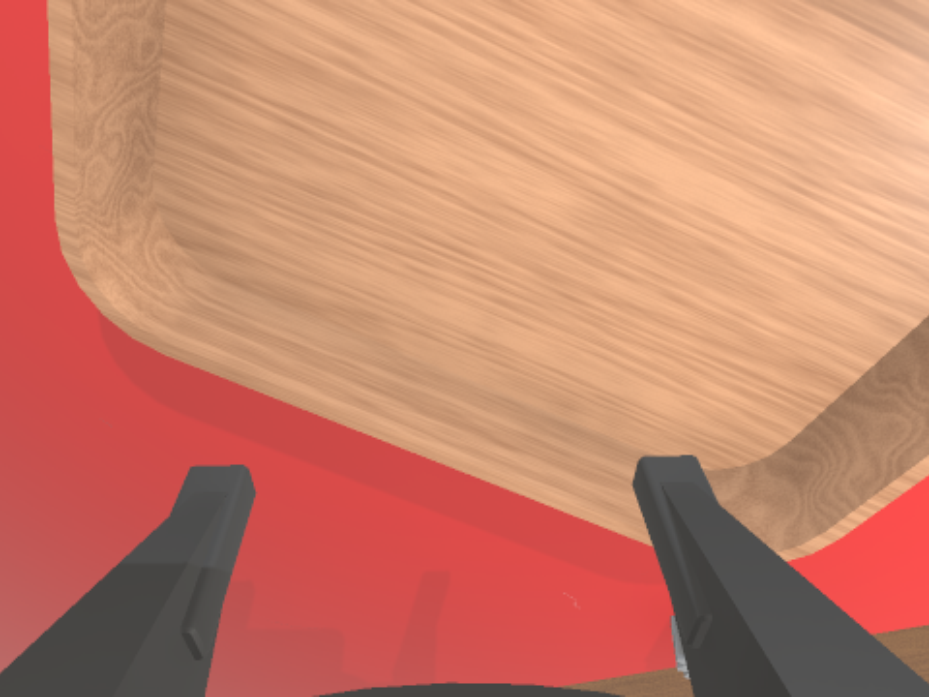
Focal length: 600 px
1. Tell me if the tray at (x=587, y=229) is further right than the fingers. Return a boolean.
True
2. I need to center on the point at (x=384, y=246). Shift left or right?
Left
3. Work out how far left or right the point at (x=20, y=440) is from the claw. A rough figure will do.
23 cm to the left
